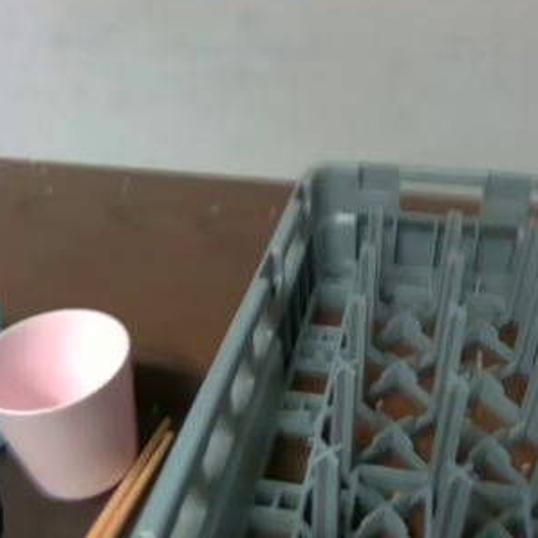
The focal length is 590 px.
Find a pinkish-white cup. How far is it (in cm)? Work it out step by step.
Pixel: (49, 380)
Endpoints: (22, 322), (123, 472)
Size in pixels = sqrt((123 - 22)^2 + (472 - 322)^2) = 181 px
Physical size: about 9.8 cm
Distance = focal length * physical size / size in pixels = 590 * 9.8 / 181 = 31.9 cm
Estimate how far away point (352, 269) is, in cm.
47.1
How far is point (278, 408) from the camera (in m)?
0.352
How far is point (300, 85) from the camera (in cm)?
58.8
